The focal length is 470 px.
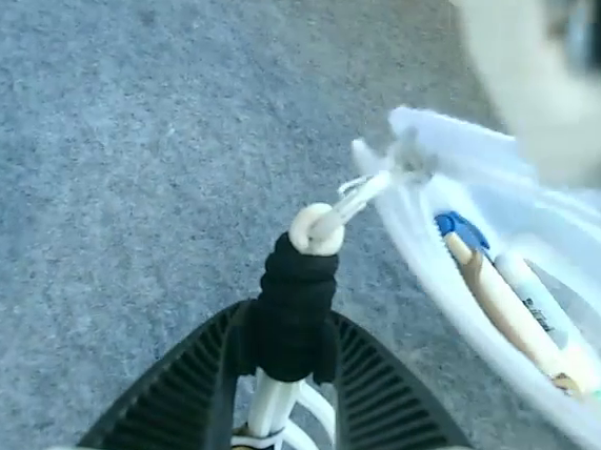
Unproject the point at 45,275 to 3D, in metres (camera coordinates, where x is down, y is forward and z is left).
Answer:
(0.022, 0.205, 0.108)

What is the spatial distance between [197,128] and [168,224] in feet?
0.243

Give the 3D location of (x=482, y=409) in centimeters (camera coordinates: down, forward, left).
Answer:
(9.3, 23.8, -9.2)

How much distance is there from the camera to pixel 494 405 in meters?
0.242

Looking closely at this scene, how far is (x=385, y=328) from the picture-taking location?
0.247m

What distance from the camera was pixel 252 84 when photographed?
1.089 feet

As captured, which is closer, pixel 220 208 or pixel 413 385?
pixel 413 385

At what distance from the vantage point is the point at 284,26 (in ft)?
1.309

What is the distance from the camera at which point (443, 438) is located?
0.080 metres

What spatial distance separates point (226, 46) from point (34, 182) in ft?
0.586

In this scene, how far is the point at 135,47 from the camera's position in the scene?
0.311 meters

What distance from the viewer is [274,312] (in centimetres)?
11.3

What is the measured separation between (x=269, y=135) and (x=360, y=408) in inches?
9.41

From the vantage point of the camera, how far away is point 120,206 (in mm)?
238

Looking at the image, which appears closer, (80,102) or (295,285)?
(295,285)

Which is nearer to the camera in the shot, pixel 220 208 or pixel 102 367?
pixel 102 367

